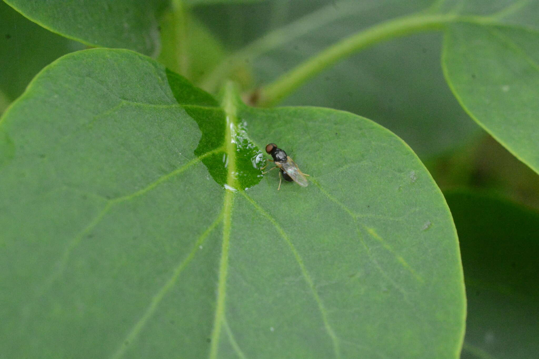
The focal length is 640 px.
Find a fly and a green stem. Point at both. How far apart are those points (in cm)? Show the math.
Fly: pixel (285, 166), depth: about 5.9 cm
Green stem: pixel (352, 47), depth: about 7.7 cm
Difference across the image: about 1.7 cm
Depth difference = 7.7 - 5.9 = 1.8 cm
Distance = sqrt(difference across the image^2 + depth difference^2) = sqrt(1.7^2 + 1.8^2) = 2.5 cm
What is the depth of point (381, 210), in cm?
5.6
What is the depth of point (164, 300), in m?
0.049
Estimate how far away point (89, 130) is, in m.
0.052
